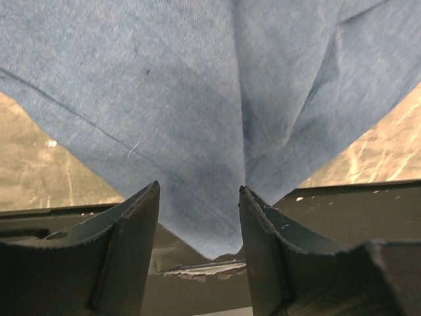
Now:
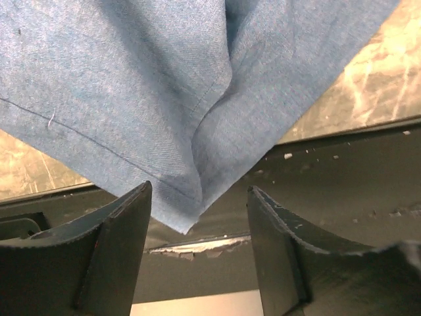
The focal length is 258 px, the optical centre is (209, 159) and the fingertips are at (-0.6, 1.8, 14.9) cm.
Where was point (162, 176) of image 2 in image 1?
[218, 210]
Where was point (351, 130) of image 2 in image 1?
[344, 185]
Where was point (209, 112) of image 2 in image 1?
[252, 159]
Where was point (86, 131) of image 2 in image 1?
[162, 165]
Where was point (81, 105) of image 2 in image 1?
[170, 141]
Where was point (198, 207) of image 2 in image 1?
[235, 238]
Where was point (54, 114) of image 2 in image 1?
[137, 144]
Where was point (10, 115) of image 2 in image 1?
[92, 139]
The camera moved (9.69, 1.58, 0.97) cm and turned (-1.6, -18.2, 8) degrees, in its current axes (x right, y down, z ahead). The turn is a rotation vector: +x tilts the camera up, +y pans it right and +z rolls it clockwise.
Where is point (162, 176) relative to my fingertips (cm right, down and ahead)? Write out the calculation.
In image 1: (218, 210)
Lens distortion: small
With the camera's turn undone = (218, 210) rotated by (1.6, 18.2, -8) degrees = (311, 198)
Disparity in x = 311 - 162 = 149 px
Pixels from centre = 311 - 209 = 102 px
Depth = (focal length * move right - pixels from centre * move ahead) / disparity = (258 * 9.69 - 102 * 0.97) / 149 = (2500.02 - 98.94) / 149 = 2401.08 / 149 = 16.1 cm
Right of the camera = (x - centre x) * depth / focal length = (162 - 209) * 16.1 / 258 = -2.9 cm
Down from the camera = (y - centre y) * depth / focal length = (176 - 159) * 16.1 / 258 = 1.1 cm
From the fingertips = (right, down, depth) - fingertips = (-2.9, 1.1, 16.1) - (-0.6, 1.8, 14.9) = (-2.3, -0.7, 1.2) cm
Would closing now pinch that exact spot? maybe
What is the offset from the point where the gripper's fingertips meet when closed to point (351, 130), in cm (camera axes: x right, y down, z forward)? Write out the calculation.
In image 1: (344, 185)
Lens distortion: small
With the camera's turn undone = (344, 185) rotated by (1.6, 18.2, -8) degrees = (477, 153)
Disparity in x = 477 - 351 = 126 px
Pixels from centre = 477 - 209 = 268 px
Depth = (focal length * move right - pixels from centre * move ahead) / disparity = (258 * 9.69 - 268 * 0.97) / 126 = (2500.02 - 259.96) / 126 = 2240.06 / 126 = 17.8 cm
Right of the camera = (x - centre x) * depth / focal length = (351 - 209) * 17.8 / 258 = 9.8 cm
Down from the camera = (y - centre y) * depth / focal length = (130 - 159) * 17.8 / 258 = -2.0 cm
From the fingertips = (right, down, depth) - fingertips = (9.8, -2.0, 17.8) - (-0.6, 1.8, 14.9) = (10.4, -3.8, 2.9) cm
Would closing now pinch that exact spot? no
